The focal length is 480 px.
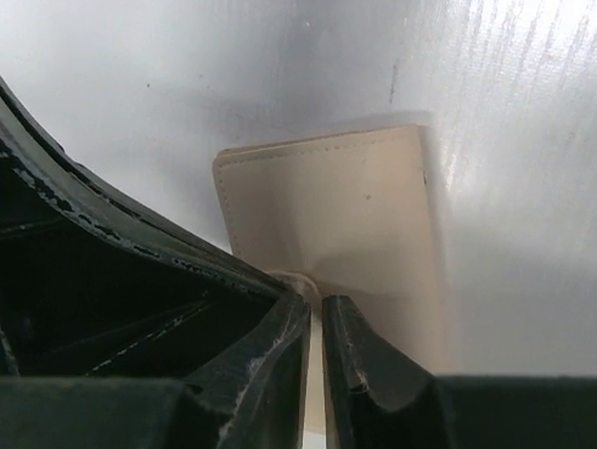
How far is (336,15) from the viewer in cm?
15.2

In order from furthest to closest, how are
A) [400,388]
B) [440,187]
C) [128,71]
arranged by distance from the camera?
[128,71] > [440,187] > [400,388]

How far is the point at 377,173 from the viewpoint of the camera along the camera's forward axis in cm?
14.3

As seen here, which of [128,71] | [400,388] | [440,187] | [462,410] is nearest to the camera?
[462,410]

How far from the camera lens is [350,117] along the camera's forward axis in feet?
0.516

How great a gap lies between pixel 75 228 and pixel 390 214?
0.282ft

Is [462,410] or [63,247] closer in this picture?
[462,410]

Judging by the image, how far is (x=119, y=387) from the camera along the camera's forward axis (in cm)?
3.4

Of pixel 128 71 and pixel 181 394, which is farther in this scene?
pixel 128 71

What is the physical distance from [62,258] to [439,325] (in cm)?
11.2

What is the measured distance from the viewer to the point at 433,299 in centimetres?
15.0

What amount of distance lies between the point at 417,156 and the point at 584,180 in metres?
0.046

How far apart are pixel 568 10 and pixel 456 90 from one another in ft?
0.109

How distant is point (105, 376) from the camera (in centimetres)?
12.0

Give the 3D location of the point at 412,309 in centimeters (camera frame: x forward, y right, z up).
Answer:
(14.9, 3.6, -2.7)

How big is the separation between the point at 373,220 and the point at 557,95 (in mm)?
61

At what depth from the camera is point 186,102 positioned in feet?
0.632

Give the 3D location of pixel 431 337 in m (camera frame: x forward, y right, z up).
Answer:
(0.152, 0.043, -0.037)

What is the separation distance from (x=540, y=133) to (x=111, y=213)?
0.370 ft

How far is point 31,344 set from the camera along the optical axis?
0.344ft

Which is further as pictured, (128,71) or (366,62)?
(128,71)

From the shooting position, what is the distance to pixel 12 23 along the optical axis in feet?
0.782

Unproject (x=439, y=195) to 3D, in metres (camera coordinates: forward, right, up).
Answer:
(0.147, 0.044, 0.009)
